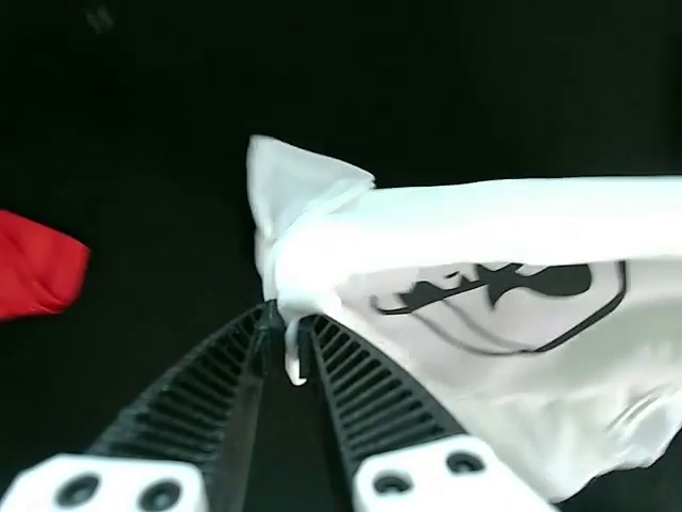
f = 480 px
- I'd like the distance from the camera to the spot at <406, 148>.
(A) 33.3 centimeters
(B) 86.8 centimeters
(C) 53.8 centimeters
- A
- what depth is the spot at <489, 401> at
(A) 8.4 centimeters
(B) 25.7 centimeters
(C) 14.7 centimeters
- B
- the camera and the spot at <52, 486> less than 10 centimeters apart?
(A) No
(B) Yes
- B
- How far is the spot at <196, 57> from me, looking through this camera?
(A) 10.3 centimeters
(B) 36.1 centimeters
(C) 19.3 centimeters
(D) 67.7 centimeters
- B
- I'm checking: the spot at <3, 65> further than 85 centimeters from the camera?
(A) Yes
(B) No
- B
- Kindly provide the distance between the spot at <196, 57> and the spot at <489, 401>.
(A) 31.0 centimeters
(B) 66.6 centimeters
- A
